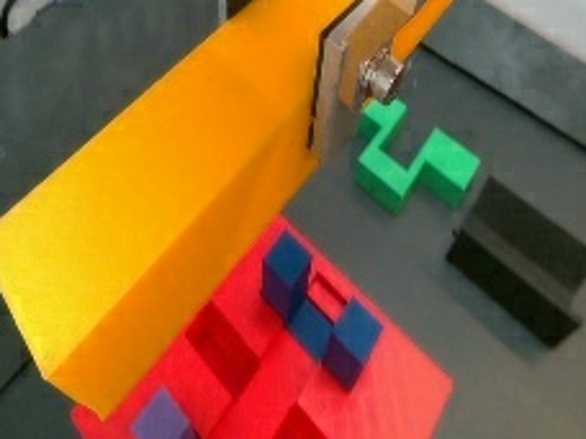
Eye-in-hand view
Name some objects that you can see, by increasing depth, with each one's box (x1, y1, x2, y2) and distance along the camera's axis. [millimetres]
dark blue block: [324, 298, 383, 390], 305 mm
dark blue block: [262, 231, 311, 321], 332 mm
dark blue block: [290, 298, 332, 362], 375 mm
green block: [355, 100, 481, 213], 479 mm

